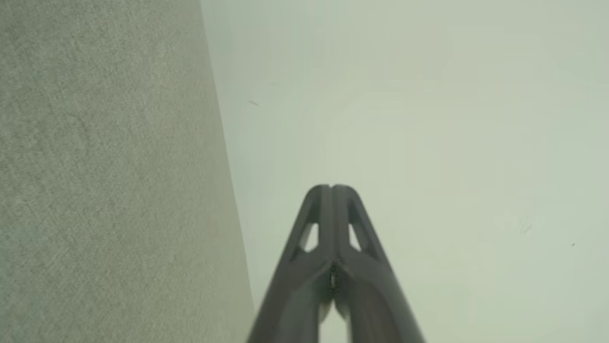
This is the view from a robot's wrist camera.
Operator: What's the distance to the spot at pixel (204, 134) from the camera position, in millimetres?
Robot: Roughly 412 mm.
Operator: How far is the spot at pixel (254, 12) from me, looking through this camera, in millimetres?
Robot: 587 mm or so.
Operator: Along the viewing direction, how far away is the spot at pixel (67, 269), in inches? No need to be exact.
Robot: That's 8 in.
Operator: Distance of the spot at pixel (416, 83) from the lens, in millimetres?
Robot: 635 mm, roughly.
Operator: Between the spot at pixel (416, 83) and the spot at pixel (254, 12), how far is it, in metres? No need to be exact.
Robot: My estimate is 0.26 m.
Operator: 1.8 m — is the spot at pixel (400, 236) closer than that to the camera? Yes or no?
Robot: yes
